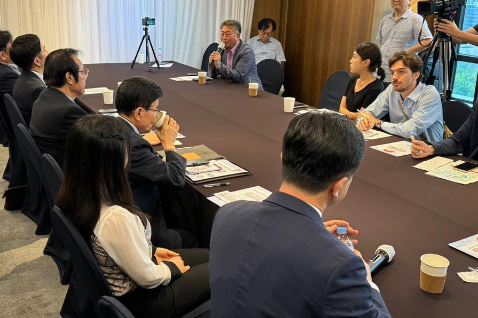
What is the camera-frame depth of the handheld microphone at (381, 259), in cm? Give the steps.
Edges: (368, 266), (394, 248)
Physical span parallel to the image plane ≈ 10.4 cm
Span in the image = √((394 − 368)² + (266 − 248)²) = 32 px
Focal length ≈ 490 px
Depth = focal length × physical span / span in the image = 490 × 10.4 / 32 = 159.2 cm
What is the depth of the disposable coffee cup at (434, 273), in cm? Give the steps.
Edges: (434, 253), (434, 293)
Physical span parallel to the image plane ≈ 11.9 cm
Span in the image = 293 − 253 = 40 px
Depth = focal length × physical span / span in the image = 490 × 11.9 / 40 = 145.8 cm
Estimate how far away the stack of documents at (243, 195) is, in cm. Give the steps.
Edges: (208, 200), (271, 192)
Physical span parallel to the image plane ≈ 27.6 cm
Span in the image = √((271 − 208)² + (200 − 192)²) = 64 px
Depth = focal length × physical span / span in the image = 490 × 27.6 / 64 = 211.3 cm
